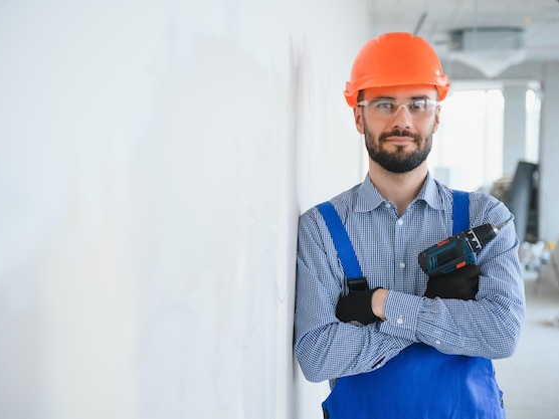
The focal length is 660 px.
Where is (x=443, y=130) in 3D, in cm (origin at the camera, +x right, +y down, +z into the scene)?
(382, -185, 1530)

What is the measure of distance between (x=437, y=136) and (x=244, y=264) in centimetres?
1443

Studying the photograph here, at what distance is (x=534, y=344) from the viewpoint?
5.83 m

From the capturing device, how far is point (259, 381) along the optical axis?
1.27 m

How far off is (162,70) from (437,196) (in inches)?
47.7

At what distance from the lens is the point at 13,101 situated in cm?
41

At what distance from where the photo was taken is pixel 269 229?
133 cm

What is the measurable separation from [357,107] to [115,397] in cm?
142

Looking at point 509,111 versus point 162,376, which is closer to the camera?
point 162,376

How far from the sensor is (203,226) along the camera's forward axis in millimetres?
857

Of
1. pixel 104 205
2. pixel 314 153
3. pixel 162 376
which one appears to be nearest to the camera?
pixel 104 205

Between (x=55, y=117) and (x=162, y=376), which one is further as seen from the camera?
(x=162, y=376)

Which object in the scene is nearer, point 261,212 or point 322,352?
point 261,212

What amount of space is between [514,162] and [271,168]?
45.5ft

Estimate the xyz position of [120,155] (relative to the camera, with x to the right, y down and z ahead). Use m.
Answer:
(-0.14, -0.05, 0.58)

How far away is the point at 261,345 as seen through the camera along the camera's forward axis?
128 centimetres

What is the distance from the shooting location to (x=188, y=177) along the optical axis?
2.59 ft

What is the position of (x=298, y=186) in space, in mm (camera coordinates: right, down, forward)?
(48, -60, 1711)

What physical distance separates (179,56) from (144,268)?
0.25 meters

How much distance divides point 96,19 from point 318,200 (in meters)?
1.68

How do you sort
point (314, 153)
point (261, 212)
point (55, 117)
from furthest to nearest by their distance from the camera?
point (314, 153)
point (261, 212)
point (55, 117)

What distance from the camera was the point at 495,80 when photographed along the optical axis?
12.5 metres

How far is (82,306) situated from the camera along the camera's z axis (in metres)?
0.51
